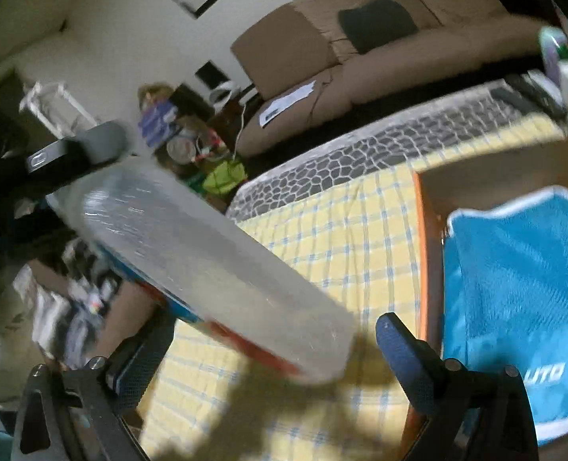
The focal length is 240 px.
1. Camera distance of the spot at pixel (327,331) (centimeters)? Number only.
10.7
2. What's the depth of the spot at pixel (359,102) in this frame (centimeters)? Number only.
83.8
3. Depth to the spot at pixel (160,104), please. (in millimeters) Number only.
1507
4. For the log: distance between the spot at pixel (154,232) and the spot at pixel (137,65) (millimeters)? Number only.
2264
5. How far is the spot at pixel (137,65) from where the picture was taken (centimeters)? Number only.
142.4
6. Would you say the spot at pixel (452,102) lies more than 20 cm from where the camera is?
Yes
